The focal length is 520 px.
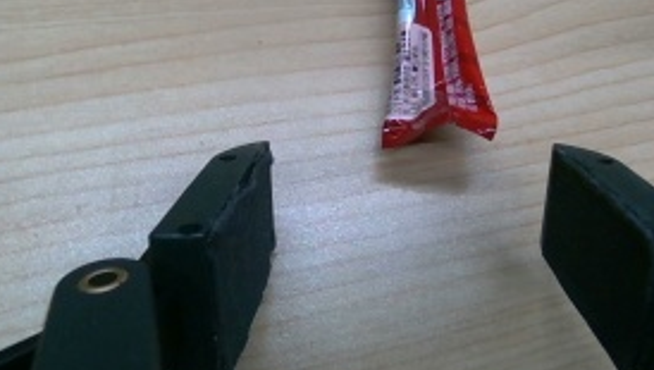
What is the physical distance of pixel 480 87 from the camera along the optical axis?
0.119 meters

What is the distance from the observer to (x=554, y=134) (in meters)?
0.130

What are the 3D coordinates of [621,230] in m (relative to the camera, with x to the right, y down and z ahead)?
(0.042, 0.006, 0.071)

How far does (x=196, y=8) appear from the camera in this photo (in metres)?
0.141

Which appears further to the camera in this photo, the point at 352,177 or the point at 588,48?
the point at 588,48

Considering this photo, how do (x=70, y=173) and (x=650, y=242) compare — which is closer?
(x=650, y=242)

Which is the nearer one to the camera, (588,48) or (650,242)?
(650,242)

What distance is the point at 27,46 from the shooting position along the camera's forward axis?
13.1 cm

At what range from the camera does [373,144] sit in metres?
0.125

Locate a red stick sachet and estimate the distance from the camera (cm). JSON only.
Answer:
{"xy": [428, 22], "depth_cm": 12.7}

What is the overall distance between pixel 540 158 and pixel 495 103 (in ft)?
0.061

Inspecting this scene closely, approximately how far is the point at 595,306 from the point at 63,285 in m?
0.075

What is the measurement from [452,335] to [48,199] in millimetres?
89

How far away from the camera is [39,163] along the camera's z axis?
117mm

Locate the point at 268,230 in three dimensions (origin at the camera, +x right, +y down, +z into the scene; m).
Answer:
(-0.011, 0.008, 0.097)

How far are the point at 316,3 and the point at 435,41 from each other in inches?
1.56

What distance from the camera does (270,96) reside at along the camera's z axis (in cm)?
12.9

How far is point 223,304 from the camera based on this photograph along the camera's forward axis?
71mm
